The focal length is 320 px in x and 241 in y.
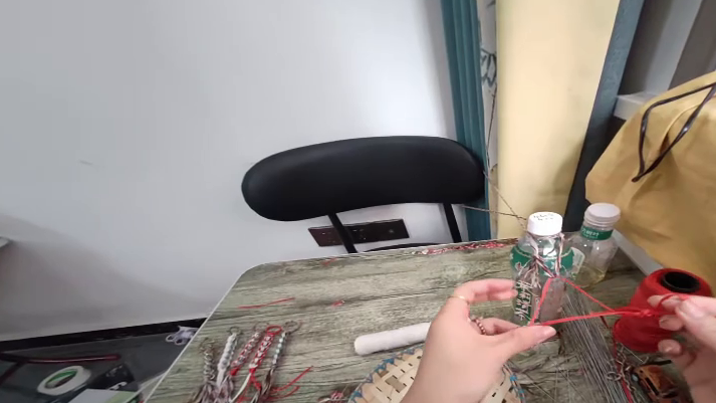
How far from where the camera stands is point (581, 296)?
1.192 ft

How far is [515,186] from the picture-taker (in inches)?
18.86

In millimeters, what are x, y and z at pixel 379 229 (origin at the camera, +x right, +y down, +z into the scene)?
(58, 104, 949)

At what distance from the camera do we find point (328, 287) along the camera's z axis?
0.556m

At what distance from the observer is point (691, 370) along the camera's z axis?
127 mm

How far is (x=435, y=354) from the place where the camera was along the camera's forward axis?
6.79 inches

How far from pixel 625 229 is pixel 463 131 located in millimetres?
413

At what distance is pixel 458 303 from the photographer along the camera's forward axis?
0.663 ft

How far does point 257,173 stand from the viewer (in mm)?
728

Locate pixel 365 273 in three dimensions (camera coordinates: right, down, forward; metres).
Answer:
(0.008, 0.166, 0.566)

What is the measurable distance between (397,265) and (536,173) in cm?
31.3

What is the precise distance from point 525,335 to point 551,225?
138mm

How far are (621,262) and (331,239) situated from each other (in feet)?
2.510

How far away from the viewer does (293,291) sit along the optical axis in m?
0.571

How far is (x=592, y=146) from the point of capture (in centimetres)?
40.9

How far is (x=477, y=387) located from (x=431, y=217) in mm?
766

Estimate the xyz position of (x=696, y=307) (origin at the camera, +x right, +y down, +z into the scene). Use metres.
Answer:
(0.180, 0.072, 0.116)
